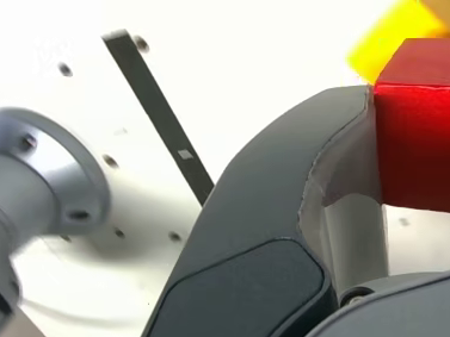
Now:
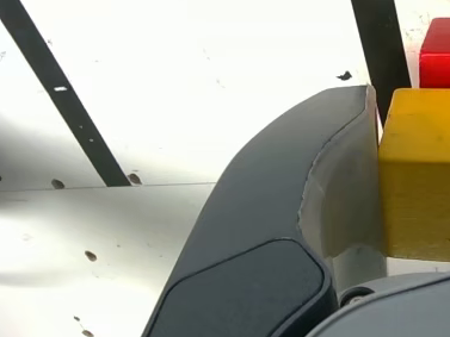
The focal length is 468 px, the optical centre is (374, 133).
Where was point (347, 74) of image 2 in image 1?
hidden
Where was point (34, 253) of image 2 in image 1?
[145, 300]
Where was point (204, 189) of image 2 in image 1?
hidden
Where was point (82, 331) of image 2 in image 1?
out of view
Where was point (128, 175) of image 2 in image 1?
hidden
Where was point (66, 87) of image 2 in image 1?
[190, 153]
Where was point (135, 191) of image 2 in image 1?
hidden
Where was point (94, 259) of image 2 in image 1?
hidden
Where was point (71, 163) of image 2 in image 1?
[188, 219]
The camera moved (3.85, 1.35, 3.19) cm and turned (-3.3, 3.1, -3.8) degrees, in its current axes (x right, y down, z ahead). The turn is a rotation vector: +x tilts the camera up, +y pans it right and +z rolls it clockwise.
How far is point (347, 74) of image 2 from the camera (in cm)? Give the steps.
Match in image 1: hidden, so can't triangulate
Estimated depth ≈ 21.3 cm
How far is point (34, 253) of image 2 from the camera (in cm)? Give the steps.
Match in image 1: (145, 300)
Lens distortion: too large to triangulate
Estimated depth ≈ 35.5 cm
